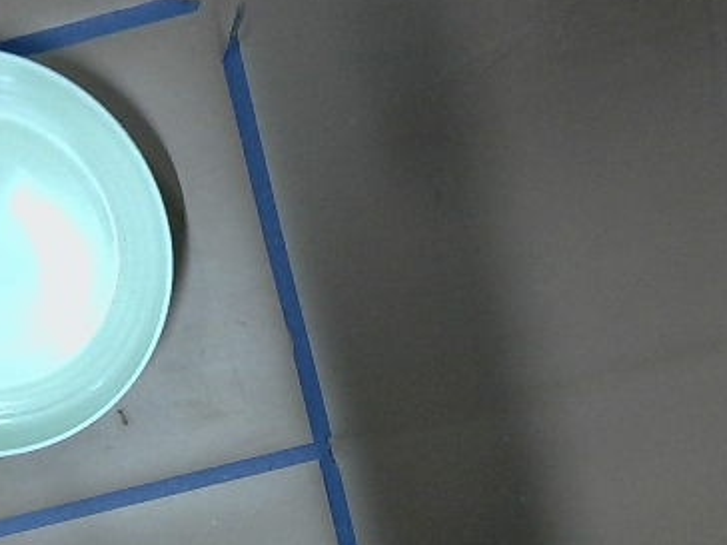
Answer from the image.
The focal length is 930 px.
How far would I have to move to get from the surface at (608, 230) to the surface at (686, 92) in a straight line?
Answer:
7.8cm
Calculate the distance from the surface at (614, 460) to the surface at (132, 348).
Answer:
26.6cm
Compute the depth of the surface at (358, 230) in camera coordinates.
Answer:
47.6cm
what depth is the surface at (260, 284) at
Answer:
47.5cm
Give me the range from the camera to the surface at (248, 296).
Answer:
47.5cm
